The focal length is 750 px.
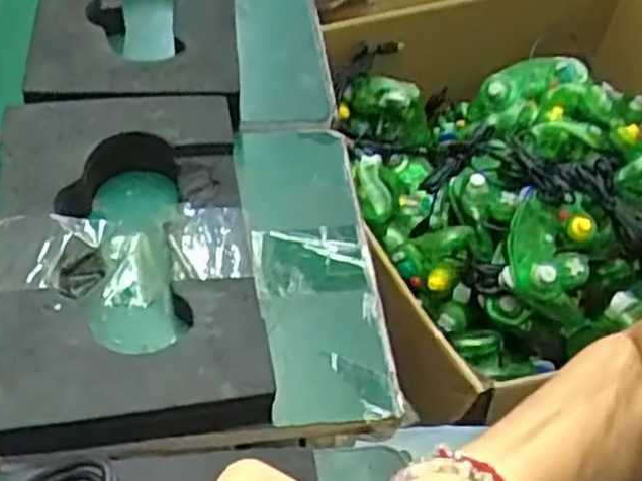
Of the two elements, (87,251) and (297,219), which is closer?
(87,251)

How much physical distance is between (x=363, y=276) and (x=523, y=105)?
54.2 centimetres

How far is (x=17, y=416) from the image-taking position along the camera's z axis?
0.304 meters

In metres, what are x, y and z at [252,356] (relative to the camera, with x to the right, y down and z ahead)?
(-0.030, 0.051, 0.333)

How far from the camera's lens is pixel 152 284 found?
38.2cm

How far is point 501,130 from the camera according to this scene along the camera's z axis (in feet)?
2.812

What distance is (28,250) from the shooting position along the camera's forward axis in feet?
1.174

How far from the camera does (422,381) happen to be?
81.8 cm

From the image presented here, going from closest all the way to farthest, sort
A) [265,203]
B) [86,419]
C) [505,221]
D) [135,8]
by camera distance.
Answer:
[86,419] → [265,203] → [135,8] → [505,221]

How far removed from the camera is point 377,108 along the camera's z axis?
3.279 feet

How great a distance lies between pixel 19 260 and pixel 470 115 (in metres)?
0.727

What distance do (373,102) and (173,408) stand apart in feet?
2.461

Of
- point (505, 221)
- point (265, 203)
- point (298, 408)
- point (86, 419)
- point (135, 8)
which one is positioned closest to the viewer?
point (86, 419)

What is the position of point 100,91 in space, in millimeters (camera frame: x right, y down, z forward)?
(-126, -85, 427)

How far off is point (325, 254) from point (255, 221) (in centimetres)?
4.2

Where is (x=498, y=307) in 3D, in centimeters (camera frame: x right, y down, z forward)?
(18.1, 6.8, 77.3)

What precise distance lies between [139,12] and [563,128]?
452mm

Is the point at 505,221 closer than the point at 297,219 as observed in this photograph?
No

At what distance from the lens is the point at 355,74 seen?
99.5 cm

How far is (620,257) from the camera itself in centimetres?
77.0

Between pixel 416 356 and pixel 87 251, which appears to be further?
pixel 416 356

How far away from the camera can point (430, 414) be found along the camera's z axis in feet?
2.708

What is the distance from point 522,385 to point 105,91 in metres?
0.461
